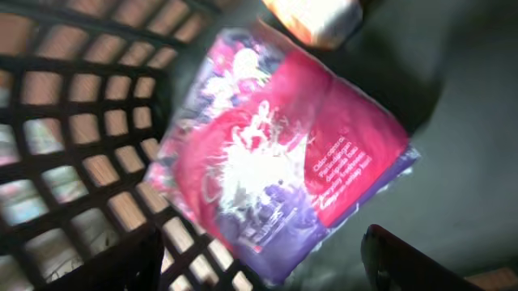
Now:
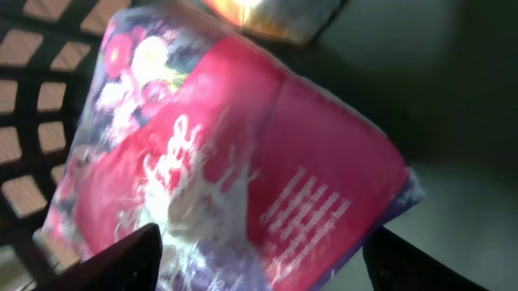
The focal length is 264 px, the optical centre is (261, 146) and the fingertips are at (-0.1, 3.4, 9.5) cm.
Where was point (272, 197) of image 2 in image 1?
[322, 154]
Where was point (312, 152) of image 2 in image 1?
[350, 126]
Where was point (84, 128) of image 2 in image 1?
[188, 107]
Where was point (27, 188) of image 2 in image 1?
[131, 154]
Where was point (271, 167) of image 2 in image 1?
[323, 135]
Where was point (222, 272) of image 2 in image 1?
[282, 205]
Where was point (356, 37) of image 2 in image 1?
[371, 43]
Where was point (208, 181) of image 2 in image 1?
[280, 144]
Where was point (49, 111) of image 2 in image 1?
[142, 99]
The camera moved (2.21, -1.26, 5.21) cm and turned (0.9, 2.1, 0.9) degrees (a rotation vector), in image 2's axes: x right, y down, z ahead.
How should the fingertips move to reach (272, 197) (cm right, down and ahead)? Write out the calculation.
Same point in image 1: (322, 154)
Lens distortion: small
With the camera's turn undone = (322, 154) rotated by (-0.9, -2.1, -0.9) degrees = (312, 157)
Disparity in x = 312 - 272 = 40 px
Pixels from centre = 312 - 261 = 51 px
Depth = (focal length · move right - pixels from centre · move ahead) / disparity = (264 · 2.21 - 51 · 5.21) / 40 = (583.44 - 265.71) / 40 = 317.73 / 40 = 7.9 cm
Right of the camera = (x - centre x) · depth / focal length = (272 - 261) · 7.9 / 264 = 0.3 cm
Down from the camera = (y - centre y) · depth / focal length = (197 - 146) · 7.9 / 264 = 1.5 cm
Offset = (right, down, depth) - fingertips = (0.3, 1.5, 7.9) - (-0.1, 3.4, 9.5) = (0.4, -1.9, -1.6) cm
Between the fingers? no
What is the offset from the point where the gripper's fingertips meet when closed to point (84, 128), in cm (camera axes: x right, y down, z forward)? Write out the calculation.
Same point in image 1: (188, 107)
Lens distortion: small
With the camera's turn undone = (188, 107) rotated by (-0.9, -2.1, -0.9) degrees = (177, 112)
Disparity in x = 177 - 84 = 93 px
Pixels from centre = 177 - 261 = -84 px
Depth = (focal length · move right - pixels from centre · move ahead) / disparity = (264 · 2.21 - (-84) · 5.21) / 93 = (583.44 - (-437.64)) / 93 = 1021.08 / 93 = 11.0 cm
Right of the camera = (x - centre x) · depth / focal length = (84 - 261) · 11.0 / 264 = -7.4 cm
Down from the camera = (y - centre y) · depth / focal length = (128 - 146) · 11.0 / 264 = -0.8 cm
Offset = (right, down, depth) - fingertips = (-7.4, -0.8, 11.0) - (-0.1, 3.4, 9.5) = (-7.3, -4.2, 1.5) cm
Between the fingers? no
